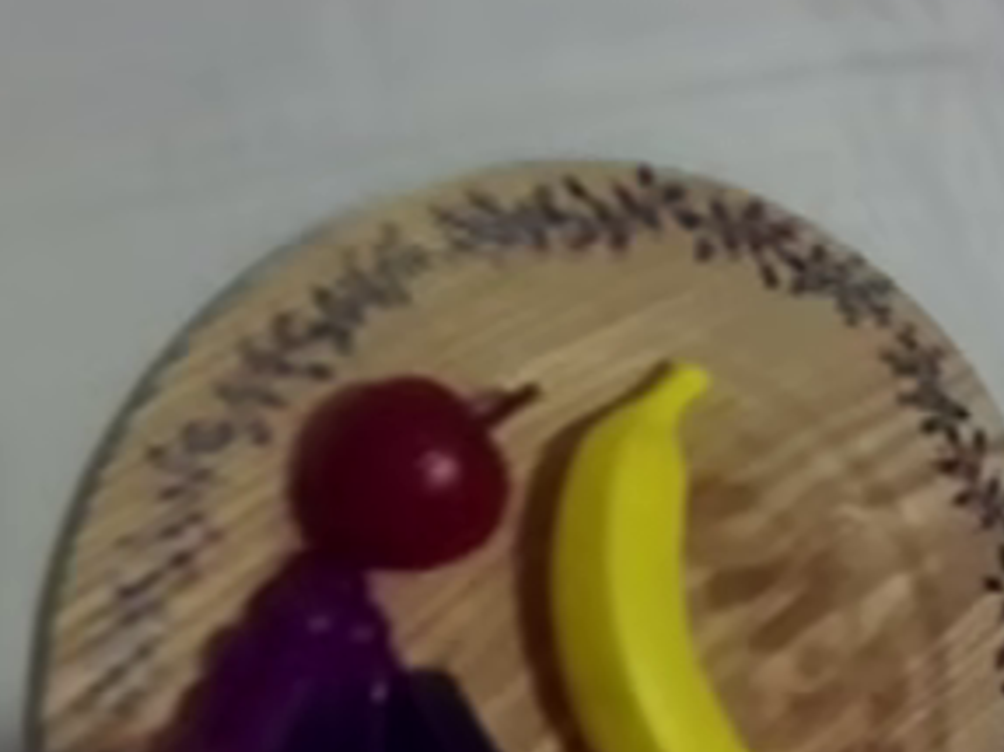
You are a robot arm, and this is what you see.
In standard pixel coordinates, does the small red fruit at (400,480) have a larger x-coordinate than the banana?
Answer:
no
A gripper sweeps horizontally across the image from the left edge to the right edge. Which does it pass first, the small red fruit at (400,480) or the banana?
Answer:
the small red fruit
